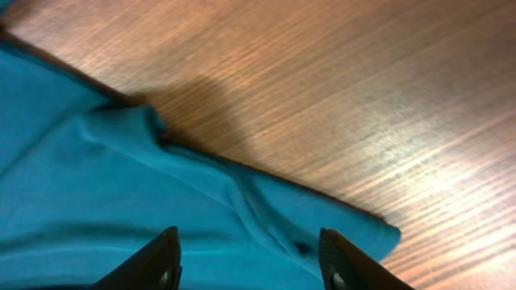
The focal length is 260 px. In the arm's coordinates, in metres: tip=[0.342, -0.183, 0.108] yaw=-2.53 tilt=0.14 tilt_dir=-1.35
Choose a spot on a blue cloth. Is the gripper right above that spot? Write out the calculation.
Blue cloth: pixel (101, 185)
Spot straight below the gripper: (248, 144)
Gap right in the image ≈ -0.122 m
Gap up in the image ≈ -0.035 m
Image right, in the arm's axes = (cos(yaw), sin(yaw)) = (cos(-2.53), sin(-2.53)) = (-0.819, -0.574)
Image up, in the arm's axes = (-sin(yaw), cos(yaw)) = (0.574, -0.819)
Move = gap right × image right + gap up × image up = -0.122 × (-0.819, -0.574) + (-0.035) × (0.574, -0.819) = (0.080, 0.099) m
Goal = tip + move = (0.342, -0.183) + (0.080, 0.099) = (0.422, -0.084) m
Distance to move = √(0.080² + 0.099²) = 0.127 m
Lined up (within 0.02 m)? 0.127 ≥ 0.02, so no
